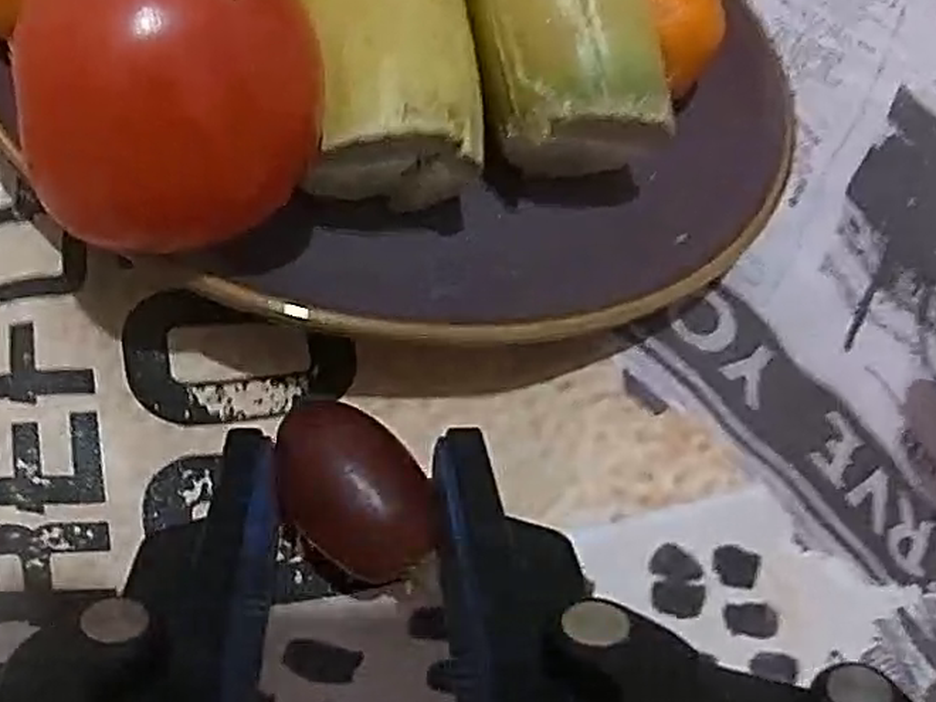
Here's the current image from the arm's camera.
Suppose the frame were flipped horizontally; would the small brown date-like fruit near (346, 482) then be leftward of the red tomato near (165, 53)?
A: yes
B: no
A
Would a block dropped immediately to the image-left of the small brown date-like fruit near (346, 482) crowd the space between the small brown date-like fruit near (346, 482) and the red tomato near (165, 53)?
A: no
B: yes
B
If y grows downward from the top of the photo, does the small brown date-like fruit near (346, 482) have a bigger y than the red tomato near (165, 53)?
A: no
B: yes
B
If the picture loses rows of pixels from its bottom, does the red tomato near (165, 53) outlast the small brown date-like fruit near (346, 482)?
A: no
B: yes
B
